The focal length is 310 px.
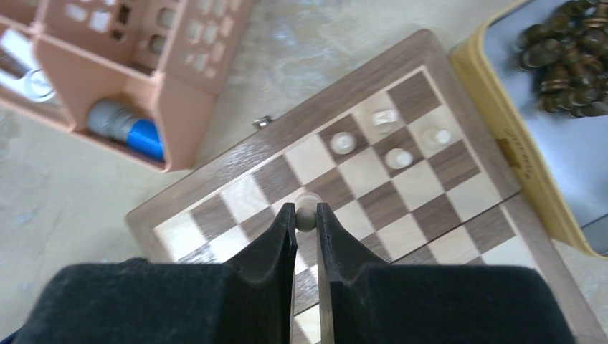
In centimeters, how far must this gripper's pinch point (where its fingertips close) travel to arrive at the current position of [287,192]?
9.8

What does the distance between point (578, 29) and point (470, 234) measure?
0.166m

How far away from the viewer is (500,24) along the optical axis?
247 mm

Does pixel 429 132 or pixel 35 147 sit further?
pixel 35 147

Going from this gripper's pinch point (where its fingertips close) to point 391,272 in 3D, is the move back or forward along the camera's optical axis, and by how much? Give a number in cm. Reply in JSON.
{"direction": "back", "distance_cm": 11.7}

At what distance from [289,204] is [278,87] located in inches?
6.08

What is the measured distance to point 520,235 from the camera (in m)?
0.237

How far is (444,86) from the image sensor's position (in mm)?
232

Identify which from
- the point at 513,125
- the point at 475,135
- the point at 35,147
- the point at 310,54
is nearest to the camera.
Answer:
the point at 513,125

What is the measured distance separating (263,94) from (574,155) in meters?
0.261

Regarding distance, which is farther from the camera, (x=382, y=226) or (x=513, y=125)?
(x=382, y=226)

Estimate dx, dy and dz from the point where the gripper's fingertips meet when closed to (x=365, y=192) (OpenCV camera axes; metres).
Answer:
(0.045, -0.003, 0.092)

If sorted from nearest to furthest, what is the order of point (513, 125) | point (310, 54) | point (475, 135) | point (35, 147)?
1. point (513, 125)
2. point (475, 135)
3. point (310, 54)
4. point (35, 147)

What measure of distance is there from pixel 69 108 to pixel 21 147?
4.35 inches

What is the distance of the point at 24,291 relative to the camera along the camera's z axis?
0.297 meters

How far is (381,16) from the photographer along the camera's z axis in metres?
0.255

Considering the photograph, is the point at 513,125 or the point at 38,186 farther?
the point at 38,186

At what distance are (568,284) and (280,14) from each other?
31.5 cm

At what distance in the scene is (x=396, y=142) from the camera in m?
0.238

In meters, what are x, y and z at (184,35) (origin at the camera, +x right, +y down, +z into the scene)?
(-0.077, -0.087, 0.190)

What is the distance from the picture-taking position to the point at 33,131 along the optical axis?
282mm

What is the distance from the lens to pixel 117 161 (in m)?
0.279

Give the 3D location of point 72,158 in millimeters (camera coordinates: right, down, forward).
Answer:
(-217, -17, 282)

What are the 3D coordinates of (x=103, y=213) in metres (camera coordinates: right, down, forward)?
(-0.190, 0.034, 0.285)

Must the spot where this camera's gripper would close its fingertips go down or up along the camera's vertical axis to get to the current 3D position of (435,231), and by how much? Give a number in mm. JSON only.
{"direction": "down", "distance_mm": 27}

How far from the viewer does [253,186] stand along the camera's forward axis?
0.248 meters

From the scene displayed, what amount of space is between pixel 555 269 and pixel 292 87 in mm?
254
